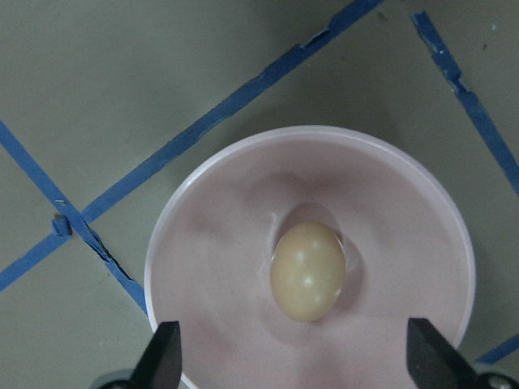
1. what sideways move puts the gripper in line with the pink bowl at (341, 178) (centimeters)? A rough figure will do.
3 cm to the right, more or less.
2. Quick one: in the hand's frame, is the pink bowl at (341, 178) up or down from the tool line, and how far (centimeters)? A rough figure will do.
It's 6 cm up in the gripper's frame.
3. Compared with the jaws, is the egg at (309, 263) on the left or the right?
For the egg at (309, 263), it's right.
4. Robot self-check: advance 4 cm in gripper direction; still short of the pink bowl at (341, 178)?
Yes.
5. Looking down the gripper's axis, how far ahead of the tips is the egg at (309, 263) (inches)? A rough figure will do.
About 2 in, forward only.
